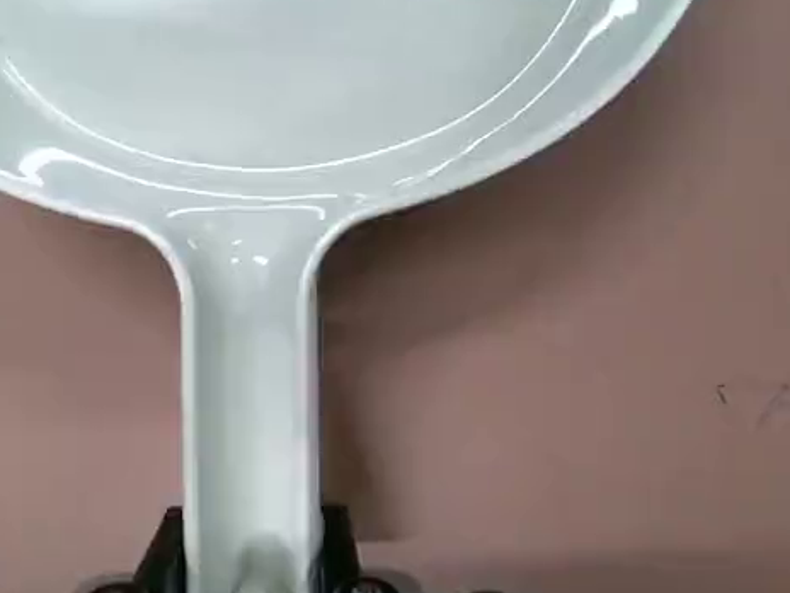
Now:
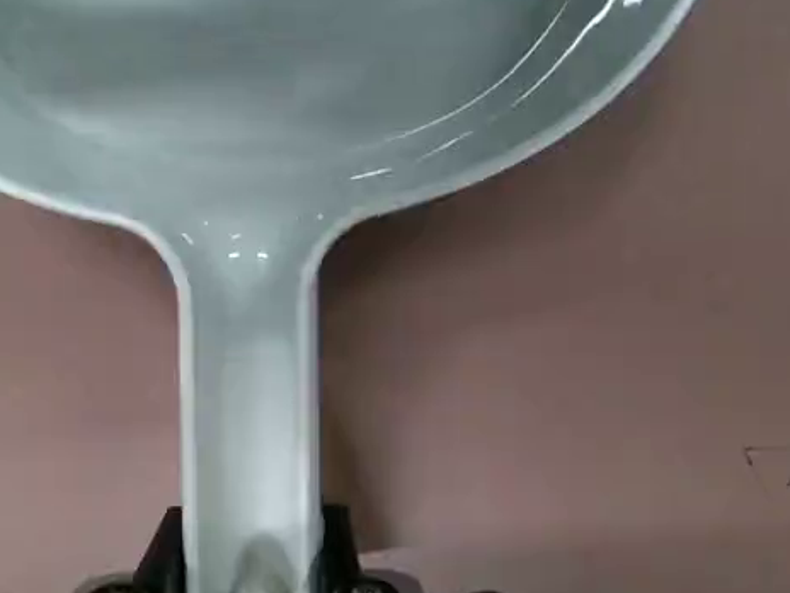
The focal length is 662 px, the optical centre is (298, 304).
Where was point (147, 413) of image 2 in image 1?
[127, 339]
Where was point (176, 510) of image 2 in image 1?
on the gripper
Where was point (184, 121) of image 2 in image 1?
[170, 44]
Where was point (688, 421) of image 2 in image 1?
[662, 357]
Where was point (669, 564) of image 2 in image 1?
[642, 501]
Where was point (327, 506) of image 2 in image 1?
on the gripper
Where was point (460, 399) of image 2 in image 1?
[438, 330]
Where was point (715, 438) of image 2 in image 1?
[689, 374]
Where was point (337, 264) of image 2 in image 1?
hidden
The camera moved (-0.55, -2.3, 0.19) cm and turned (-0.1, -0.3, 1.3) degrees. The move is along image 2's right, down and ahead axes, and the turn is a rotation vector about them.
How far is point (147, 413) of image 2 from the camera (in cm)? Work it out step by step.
In image 1: (127, 339)
Lens distortion: small
Corrected for the turn = (127, 339) rotated by (0.1, 0.3, -1.3) degrees = (132, 342)
Shift in y = 342 − 413 = -71 px
Pixels from centre = 342 − 304 = 38 px
Depth = (focal length × move down − pixels from centre × move ahead) / shift = (662 × (-2.3) − 38 × 0.19) / (-71) = (-1522.6 − 7.22) / (-71) = -1529.82 / (-71) = 21.5 cm
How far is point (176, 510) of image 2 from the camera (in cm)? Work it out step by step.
In image 1: it moves with the camera, so can't triangulate
Depth ≈ 15.0 cm
